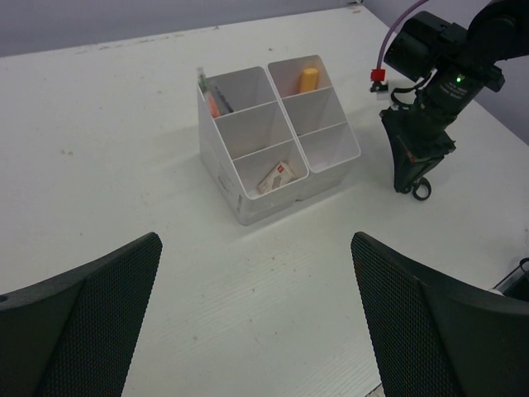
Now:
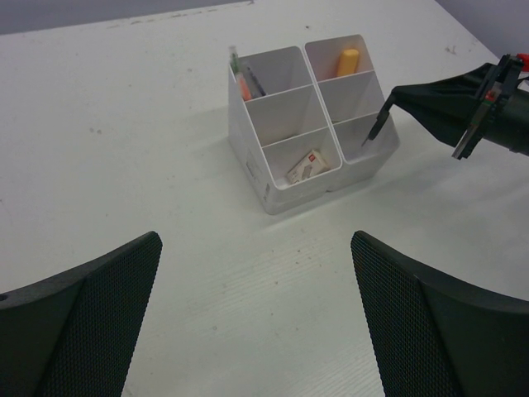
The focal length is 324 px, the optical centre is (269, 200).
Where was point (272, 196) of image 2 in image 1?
[244, 206]
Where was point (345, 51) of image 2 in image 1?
[306, 70]
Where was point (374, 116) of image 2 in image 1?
[335, 128]
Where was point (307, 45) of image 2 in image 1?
[269, 65]
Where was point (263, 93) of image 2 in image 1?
[231, 110]
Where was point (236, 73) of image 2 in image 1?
[205, 92]
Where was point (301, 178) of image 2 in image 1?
[271, 188]
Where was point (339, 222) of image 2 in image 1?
[310, 228]
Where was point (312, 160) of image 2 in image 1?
[280, 171]
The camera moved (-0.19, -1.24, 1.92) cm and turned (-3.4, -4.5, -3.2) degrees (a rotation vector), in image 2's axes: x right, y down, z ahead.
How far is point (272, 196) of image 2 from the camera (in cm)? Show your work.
In image 1: (244, 206)
Lens distortion: small
With the camera's turn undone = (244, 206) rotated by (3.4, 4.5, 3.2) degrees = (270, 186)
Parallax in y = 186 − 196 = -10 px
Pixels from centre = 186 − 200 = -14 px
Depth = (focal length × move down − pixels from centre × move ahead) / parallax = (324 × (-1.24) − (-14) × 1.92) / (-10) = (-401.76 − (-26.88)) / (-10) = -374.88 / (-10) = 37.5 cm
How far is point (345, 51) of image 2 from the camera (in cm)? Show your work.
In image 1: (306, 70)
Lens distortion: small
With the camera's turn undone = (306, 70) rotated by (3.4, 4.5, 3.2) degrees = (341, 48)
Parallax in x = 341 − 345 = -4 px, too small to triangulate
Estimated depth ≈ 42.6 cm
